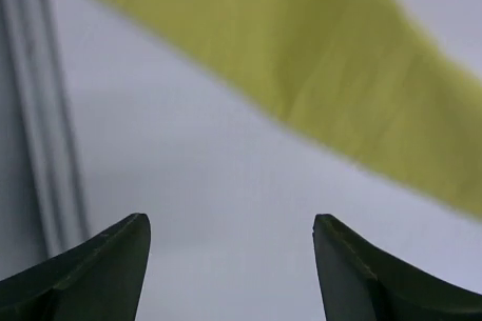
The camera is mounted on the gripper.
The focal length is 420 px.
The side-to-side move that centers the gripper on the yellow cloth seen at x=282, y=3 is 4 cm to the right.
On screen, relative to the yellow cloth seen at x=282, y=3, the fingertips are lower.
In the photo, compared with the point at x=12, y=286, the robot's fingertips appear higher.
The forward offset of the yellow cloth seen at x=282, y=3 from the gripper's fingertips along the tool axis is 25 cm.
